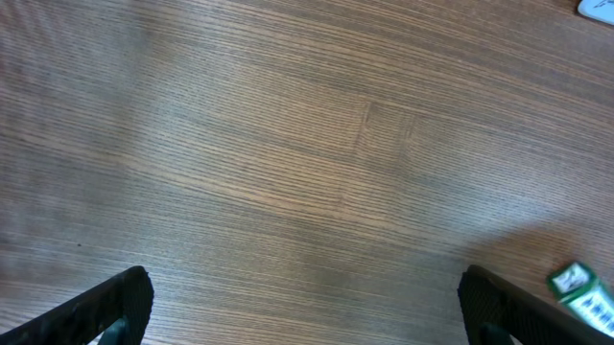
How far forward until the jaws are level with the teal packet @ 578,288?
123 millimeters
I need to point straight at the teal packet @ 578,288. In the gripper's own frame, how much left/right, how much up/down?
right: 233 millimeters and down: 133 millimeters
